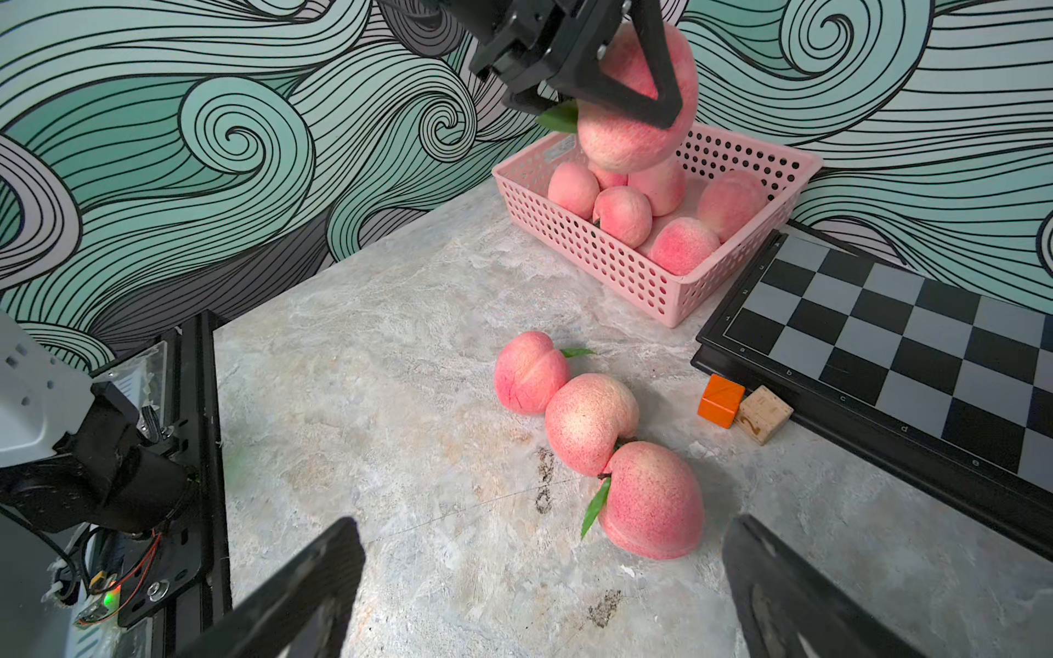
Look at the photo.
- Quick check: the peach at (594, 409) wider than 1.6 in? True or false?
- true
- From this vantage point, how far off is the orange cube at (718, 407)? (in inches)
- 13 in
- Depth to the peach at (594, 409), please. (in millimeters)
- 294 mm
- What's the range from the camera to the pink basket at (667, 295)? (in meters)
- 0.38 m
